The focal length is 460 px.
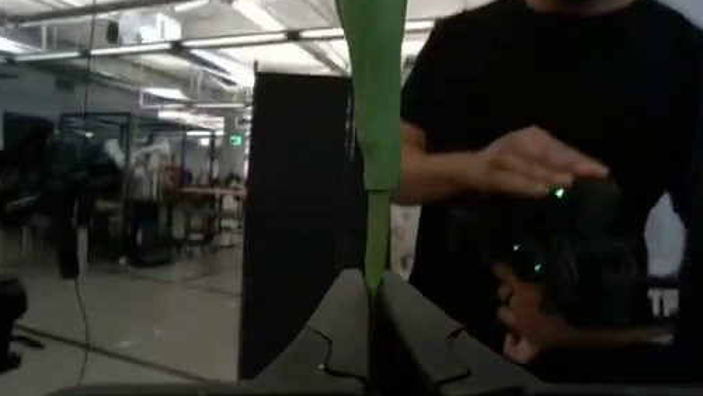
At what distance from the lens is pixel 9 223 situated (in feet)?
1.974

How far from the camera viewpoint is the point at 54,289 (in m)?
3.860

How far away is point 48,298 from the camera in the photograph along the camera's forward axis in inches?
142.54

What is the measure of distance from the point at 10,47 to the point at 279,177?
4371 mm

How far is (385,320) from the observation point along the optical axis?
8.4 cm

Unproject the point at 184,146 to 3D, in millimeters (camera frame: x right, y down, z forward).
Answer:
(-1907, -581, 5131)

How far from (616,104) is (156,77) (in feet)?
17.361

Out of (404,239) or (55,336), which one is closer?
(404,239)

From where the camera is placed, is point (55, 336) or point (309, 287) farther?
point (55, 336)

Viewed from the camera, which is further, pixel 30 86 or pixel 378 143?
pixel 30 86

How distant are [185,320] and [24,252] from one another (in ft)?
9.905

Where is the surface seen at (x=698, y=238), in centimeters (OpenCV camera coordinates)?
(13.2, 1.5, 17.6)

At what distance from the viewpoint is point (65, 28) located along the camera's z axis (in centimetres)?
445.2

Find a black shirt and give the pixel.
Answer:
(559,127)

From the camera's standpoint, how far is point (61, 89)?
495.4cm

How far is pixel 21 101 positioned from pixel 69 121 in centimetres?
56.6

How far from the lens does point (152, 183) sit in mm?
5037

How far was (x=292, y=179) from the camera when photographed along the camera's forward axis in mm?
2279
